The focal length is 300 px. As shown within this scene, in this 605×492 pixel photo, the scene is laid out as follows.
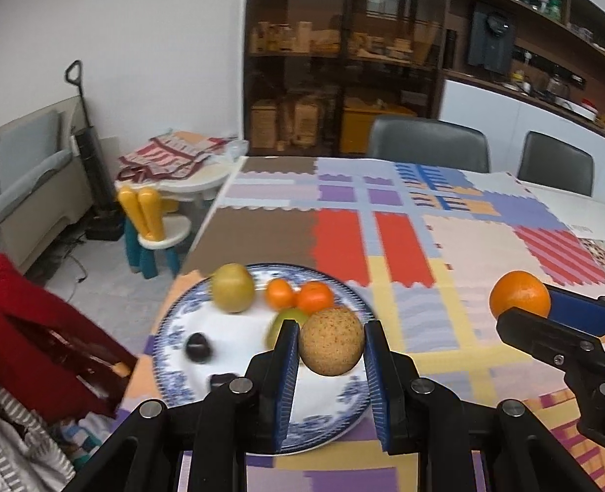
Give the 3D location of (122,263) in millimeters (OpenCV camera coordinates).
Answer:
(-996, 89, 1458)

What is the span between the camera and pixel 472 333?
11.15 inches

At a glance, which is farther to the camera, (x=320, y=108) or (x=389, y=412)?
(x=320, y=108)

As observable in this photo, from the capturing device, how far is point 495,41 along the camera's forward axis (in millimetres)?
1077

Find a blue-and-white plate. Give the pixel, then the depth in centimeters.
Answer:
(172, 327), 27.2 centimeters

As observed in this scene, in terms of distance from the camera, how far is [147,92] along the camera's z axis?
4.564 ft

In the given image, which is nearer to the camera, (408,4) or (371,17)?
(408,4)

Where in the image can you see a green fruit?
(278, 321)

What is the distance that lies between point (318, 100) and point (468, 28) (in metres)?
0.93

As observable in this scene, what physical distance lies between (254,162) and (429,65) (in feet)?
3.10

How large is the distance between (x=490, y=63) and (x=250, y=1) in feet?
4.00

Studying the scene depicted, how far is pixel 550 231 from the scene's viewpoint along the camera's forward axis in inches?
18.53

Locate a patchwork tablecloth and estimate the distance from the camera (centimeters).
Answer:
(463, 263), 38.4 centimeters

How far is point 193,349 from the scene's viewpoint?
244 mm

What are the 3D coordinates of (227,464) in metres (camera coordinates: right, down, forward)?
(-0.017, 0.044, 0.049)

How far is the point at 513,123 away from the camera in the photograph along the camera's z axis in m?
1.03

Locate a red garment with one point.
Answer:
(24, 332)

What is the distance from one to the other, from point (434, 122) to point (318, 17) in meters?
0.80

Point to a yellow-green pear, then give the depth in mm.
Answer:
[232, 287], 283 mm

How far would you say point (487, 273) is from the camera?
1.193ft

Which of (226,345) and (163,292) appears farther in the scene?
(163,292)

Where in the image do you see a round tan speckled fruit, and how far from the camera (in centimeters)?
(331, 340), 10.4 centimeters

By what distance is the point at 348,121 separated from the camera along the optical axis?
1.21 m
